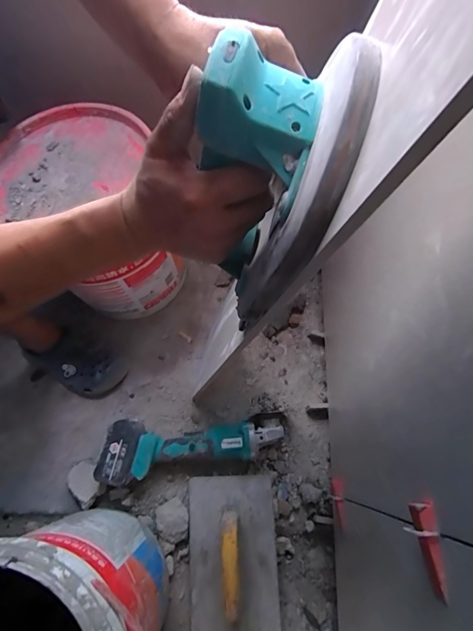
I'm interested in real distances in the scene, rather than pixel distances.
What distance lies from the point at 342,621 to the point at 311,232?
702 mm

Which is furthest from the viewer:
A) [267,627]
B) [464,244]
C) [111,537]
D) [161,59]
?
[267,627]

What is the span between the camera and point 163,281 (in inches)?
31.35

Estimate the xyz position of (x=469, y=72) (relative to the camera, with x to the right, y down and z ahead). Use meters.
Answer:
(0.069, -0.072, 0.109)

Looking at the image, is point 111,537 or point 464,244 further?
point 111,537

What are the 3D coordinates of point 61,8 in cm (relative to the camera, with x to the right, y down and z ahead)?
(-31.6, -55.2, 66.1)

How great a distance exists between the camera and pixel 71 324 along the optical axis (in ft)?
2.62

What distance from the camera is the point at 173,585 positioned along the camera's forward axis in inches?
27.60

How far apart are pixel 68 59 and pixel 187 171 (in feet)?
2.17

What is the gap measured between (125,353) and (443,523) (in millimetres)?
678

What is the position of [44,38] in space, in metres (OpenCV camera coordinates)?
(-0.355, -0.511, 0.678)

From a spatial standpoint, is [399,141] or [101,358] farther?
[101,358]

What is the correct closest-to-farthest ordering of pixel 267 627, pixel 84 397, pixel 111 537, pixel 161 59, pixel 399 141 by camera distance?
1. pixel 399 141
2. pixel 161 59
3. pixel 111 537
4. pixel 267 627
5. pixel 84 397

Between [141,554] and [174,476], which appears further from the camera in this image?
[174,476]

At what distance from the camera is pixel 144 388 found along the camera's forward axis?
2.686ft

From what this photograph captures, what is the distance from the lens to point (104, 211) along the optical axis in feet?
0.96

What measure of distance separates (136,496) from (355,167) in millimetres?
754

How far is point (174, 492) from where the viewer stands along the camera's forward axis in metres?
0.74

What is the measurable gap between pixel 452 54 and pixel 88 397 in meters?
0.84

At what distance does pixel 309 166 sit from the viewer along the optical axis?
0.20m

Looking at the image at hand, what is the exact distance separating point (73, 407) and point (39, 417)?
8.0 cm

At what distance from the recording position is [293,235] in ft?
0.69

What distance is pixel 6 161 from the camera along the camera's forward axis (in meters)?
0.65
